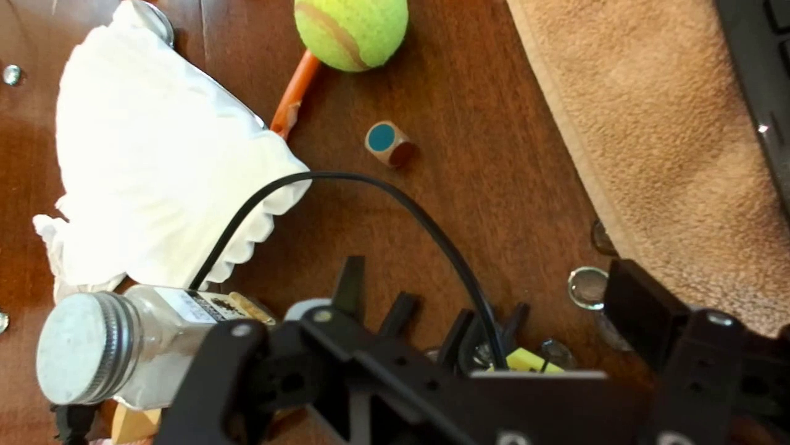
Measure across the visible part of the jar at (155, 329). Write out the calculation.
True span ≈ 5.1 cm
Opposite edges: (150, 408), (159, 287)
Apparent span = sqrt((159 - 150)^2 + (408 - 287)^2) = 121 px
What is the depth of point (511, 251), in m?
0.222
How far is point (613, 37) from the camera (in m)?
0.219
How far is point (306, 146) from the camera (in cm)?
29.0
